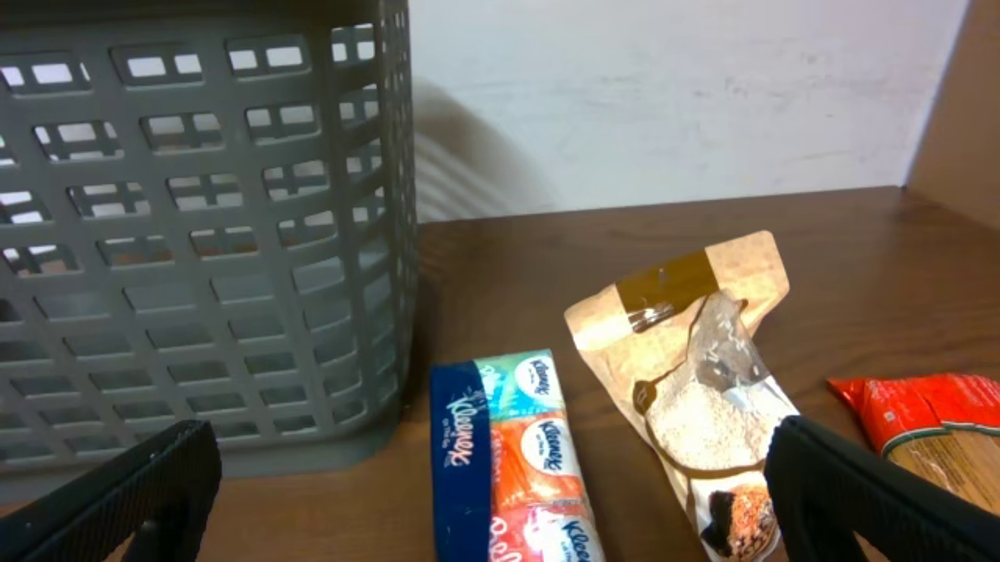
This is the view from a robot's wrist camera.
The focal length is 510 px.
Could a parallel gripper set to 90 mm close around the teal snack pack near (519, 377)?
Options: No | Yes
Yes
